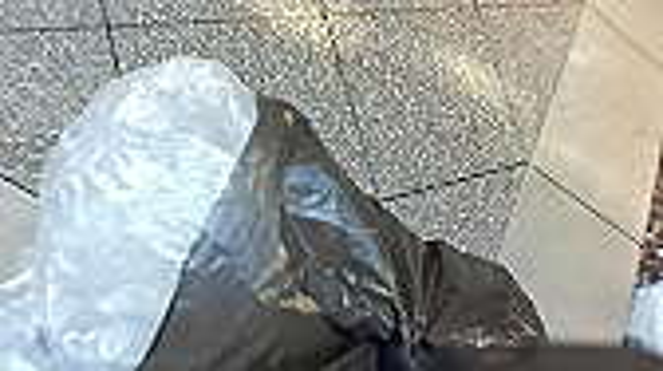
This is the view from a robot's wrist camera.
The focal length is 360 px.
The trash bag at (337, 238) appears at a camera distance of 135 millimetres.
Point (321, 41) appears at a camera distance of 1005 millimetres.
Point (479, 151) appears at a camera distance of 1117 millimetres.
Point (424, 222) appears at a camera distance of 1003 millimetres.
Point (633, 286) appears at a camera distance of 1226 millimetres.
Point (309, 321) appears at a camera distance of 128 millimetres.
The distance separating the trash bag at (337, 238) and point (479, 151) is roughly 1092 millimetres.
From the lens, point (483, 80) is about 1182 millimetres away.
